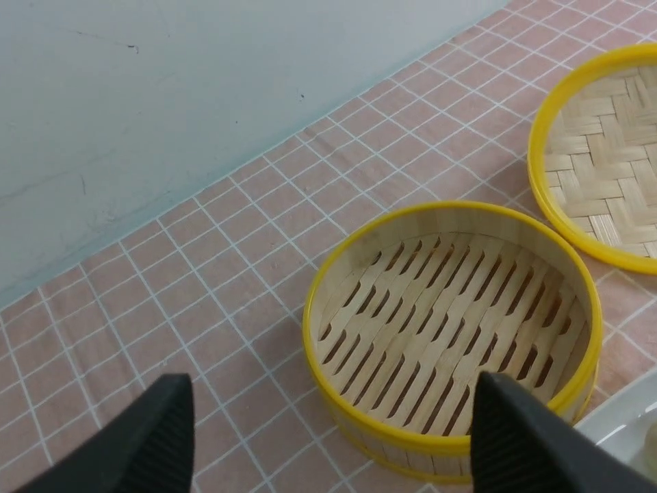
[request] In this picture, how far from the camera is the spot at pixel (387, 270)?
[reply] 557 millimeters.
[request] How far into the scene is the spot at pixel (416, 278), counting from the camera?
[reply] 547 millimeters.
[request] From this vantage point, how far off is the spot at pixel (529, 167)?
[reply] 578 millimeters.
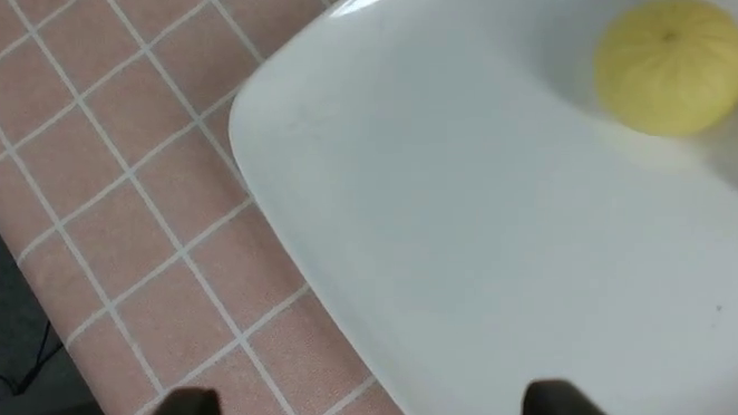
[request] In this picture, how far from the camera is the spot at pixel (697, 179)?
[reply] 401 millimeters.
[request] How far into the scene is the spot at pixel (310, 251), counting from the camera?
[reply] 423 millimeters.
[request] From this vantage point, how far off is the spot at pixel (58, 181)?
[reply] 472 millimeters.
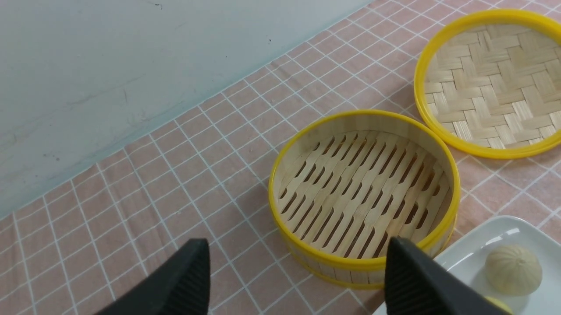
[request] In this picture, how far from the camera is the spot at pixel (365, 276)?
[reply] 423 millimeters.
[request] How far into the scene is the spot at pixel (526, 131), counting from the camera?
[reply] 528 millimeters.
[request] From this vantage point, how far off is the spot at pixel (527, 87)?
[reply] 551 millimeters.
